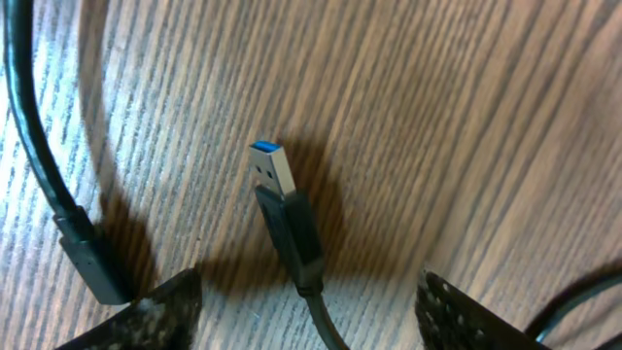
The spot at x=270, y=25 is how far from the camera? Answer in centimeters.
It's roughly 8.4 centimetres from the lens.
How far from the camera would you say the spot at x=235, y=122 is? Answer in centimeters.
Around 8.8 centimetres.
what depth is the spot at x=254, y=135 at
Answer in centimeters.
8.9 centimetres from the camera.
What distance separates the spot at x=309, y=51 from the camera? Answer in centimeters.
Its depth is about 8.6 centimetres.
